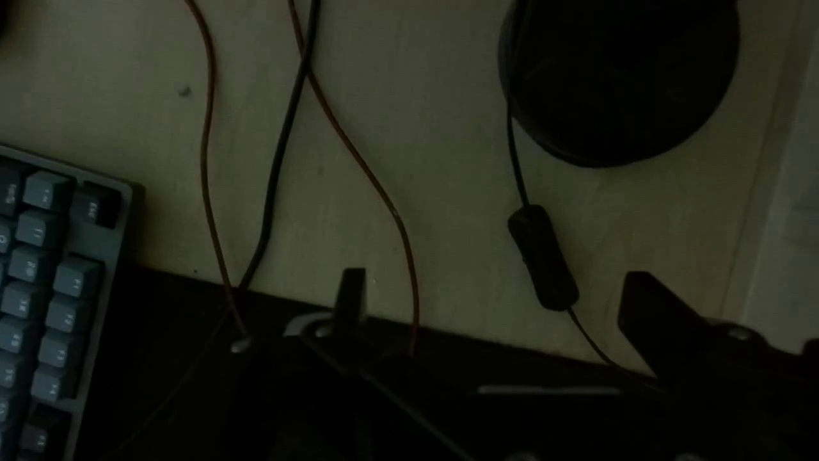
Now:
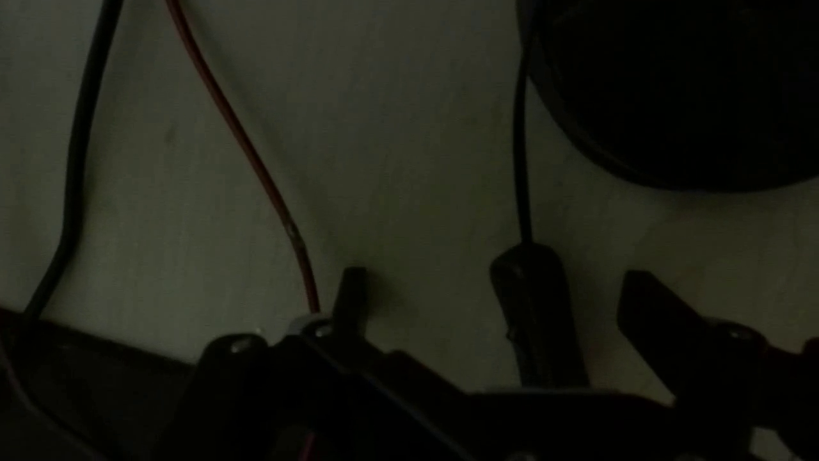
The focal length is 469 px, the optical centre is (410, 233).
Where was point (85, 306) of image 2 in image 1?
[272, 278]
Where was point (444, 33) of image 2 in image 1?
[464, 99]
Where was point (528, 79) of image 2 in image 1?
[512, 118]
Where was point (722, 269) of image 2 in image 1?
[643, 210]
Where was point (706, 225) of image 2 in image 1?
[627, 185]
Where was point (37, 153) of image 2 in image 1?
[247, 190]
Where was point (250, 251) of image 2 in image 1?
[368, 232]
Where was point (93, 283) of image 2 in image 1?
[277, 263]
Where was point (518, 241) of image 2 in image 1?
[521, 205]
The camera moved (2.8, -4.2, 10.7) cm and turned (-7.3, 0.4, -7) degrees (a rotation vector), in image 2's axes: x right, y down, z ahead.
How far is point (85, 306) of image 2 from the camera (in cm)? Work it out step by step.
Match in image 1: (272, 278)
Lens distortion: small
Without the rotation = (272, 278) rotated by (7.3, -0.4, 7) degrees = (268, 201)
Shift in x = 268 − 85 = 183 px
Pixels from centre = 268 − 410 = -142 px
Depth = (focal length × move right − pixels from centre × move ahead) ÷ shift = (469 × 2.8 − (-142) × 10.7) ÷ 183 = (1313.2 − (-1519.4)) ÷ 183 = 2832.6 ÷ 183 = 15.5 cm
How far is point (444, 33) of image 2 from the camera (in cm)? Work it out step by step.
Match in image 1: (464, 99)
Lens distortion: small
Without the rotation = (464, 99) rotated by (7.3, -0.4, 7) degrees = (483, 40)
Shift in x = 483 − 444 = 39 px
Pixels from centre = 483 − 410 = 73 px
Depth = (focal length × move right − pixels from centre × move ahead) ÷ shift = (469 × 2.8 − 73 × 10.7) ÷ 39 = (1313.2 − 781.1) ÷ 39 = 532.1 ÷ 39 = 13.6 cm
